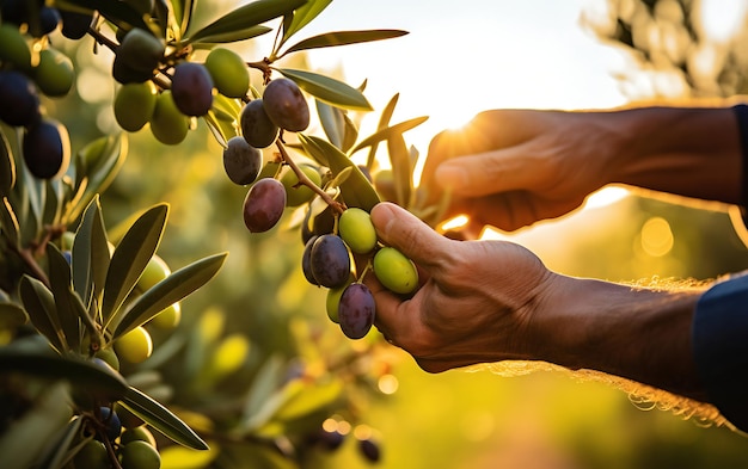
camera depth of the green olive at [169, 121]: 0.469 m
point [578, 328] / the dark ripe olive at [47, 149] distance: 0.281 m
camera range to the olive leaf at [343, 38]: 0.484 m
